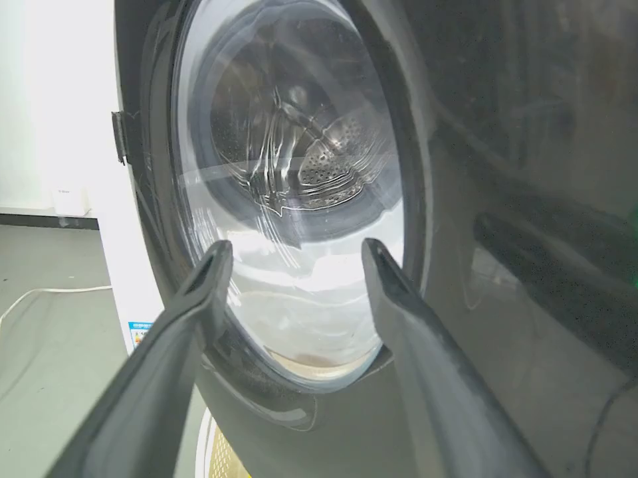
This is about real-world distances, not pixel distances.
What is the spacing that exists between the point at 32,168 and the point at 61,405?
75.2 centimetres

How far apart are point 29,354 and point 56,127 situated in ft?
2.052

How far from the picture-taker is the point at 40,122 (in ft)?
2.776

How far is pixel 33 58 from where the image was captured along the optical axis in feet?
2.503

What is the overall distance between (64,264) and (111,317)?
302 mm

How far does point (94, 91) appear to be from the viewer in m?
0.353

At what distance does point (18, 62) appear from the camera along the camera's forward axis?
76.3 centimetres

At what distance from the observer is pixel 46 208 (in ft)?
3.219

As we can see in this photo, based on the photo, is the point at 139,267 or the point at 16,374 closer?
the point at 139,267

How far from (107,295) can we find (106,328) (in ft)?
0.403

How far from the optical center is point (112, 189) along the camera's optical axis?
1.375ft

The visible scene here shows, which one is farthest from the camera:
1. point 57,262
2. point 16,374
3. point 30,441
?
point 57,262

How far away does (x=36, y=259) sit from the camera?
34.41 inches

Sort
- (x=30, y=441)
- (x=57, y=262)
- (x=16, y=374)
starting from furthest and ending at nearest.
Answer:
(x=57, y=262) > (x=16, y=374) > (x=30, y=441)

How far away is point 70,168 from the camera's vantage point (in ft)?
3.036

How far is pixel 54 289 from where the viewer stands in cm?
78.3

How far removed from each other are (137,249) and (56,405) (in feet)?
1.146

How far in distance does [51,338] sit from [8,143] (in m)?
0.631

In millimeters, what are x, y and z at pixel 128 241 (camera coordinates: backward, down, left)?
(-463, 4, 282)

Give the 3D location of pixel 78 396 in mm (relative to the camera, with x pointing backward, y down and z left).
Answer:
(-564, 289, 440)

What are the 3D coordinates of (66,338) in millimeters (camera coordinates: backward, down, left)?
(-665, 216, 547)

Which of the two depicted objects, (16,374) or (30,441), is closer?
(30,441)
